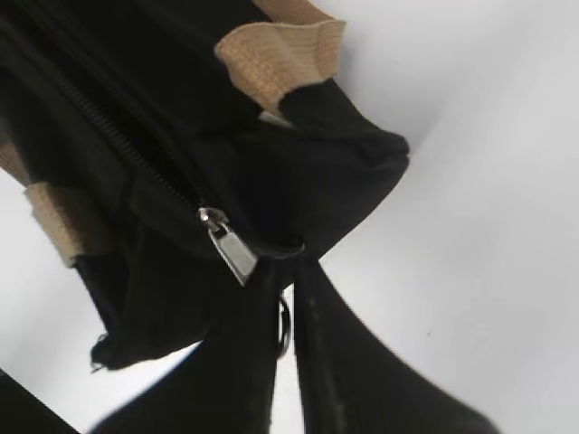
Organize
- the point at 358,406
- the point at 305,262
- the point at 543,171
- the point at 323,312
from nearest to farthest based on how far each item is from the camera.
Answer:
the point at 358,406 → the point at 323,312 → the point at 305,262 → the point at 543,171

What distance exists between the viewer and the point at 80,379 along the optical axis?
0.350 m

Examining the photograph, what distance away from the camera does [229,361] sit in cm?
7.2

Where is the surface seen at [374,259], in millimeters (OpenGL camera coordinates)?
(58, -41, -310)

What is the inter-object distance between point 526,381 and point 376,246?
13.2cm

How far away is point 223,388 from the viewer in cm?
6.5

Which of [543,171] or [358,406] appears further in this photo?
[543,171]

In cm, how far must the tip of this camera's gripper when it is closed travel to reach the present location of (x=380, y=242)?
19.8

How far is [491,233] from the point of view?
0.973 feet

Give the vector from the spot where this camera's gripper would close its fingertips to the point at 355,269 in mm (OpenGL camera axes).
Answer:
(46, -23, -191)

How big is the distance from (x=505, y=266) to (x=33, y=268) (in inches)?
13.67

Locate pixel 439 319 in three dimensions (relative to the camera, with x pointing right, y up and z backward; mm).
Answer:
(101, -81, -305)

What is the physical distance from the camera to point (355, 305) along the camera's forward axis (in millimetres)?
314

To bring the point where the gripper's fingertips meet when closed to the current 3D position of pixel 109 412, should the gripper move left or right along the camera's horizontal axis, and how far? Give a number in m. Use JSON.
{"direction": "left", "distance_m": 0.140}

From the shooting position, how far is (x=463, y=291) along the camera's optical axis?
30.2cm

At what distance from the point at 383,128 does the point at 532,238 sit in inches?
4.75

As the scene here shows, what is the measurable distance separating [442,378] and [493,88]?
198mm

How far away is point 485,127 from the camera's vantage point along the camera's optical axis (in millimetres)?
293

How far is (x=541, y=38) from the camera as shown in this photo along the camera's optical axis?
0.282m

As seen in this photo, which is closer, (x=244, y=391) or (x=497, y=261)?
(x=244, y=391)

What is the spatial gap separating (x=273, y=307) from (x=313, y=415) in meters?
0.022

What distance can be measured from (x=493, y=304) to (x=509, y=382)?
0.054 m

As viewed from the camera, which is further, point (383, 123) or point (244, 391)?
point (383, 123)

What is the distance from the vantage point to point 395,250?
0.307 m

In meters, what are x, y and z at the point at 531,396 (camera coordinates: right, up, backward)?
(0.160, -0.131, -0.299)

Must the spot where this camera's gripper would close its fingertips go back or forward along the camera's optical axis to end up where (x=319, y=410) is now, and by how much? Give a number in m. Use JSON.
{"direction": "back", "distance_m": 0.053}

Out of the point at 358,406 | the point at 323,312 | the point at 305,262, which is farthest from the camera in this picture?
the point at 305,262
